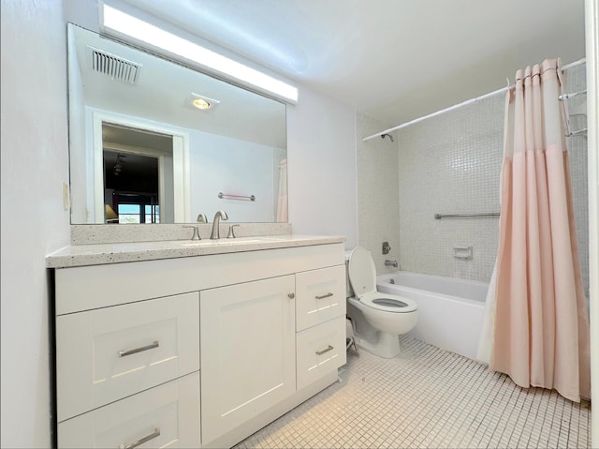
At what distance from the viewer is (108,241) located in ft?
4.12

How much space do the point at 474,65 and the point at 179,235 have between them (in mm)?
2347

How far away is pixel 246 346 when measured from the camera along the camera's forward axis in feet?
3.51

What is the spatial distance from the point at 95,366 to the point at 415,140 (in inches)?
122

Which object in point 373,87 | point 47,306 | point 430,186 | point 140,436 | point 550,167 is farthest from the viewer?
point 430,186

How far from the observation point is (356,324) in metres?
2.03

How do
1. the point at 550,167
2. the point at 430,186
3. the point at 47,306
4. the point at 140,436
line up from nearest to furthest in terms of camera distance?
the point at 47,306, the point at 140,436, the point at 550,167, the point at 430,186

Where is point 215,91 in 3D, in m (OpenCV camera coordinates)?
(-0.55, -0.87, 1.64)

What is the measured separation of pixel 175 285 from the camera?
0.90m

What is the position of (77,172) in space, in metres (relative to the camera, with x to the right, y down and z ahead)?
(-1.06, -0.25, 1.20)

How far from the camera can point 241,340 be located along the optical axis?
3.46 ft

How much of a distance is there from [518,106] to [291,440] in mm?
2177

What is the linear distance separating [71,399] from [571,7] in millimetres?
2754

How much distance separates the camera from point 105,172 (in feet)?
4.25

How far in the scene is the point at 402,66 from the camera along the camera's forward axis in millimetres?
1827

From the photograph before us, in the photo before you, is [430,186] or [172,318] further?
[430,186]

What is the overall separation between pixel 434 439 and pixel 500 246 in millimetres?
1134

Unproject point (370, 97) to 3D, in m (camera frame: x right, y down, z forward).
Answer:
(0.64, -1.15, 2.26)

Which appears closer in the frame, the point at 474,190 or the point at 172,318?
the point at 172,318

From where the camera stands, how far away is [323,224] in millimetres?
2182

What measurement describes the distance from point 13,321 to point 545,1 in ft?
7.90

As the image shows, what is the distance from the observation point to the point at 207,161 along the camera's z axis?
5.32 ft
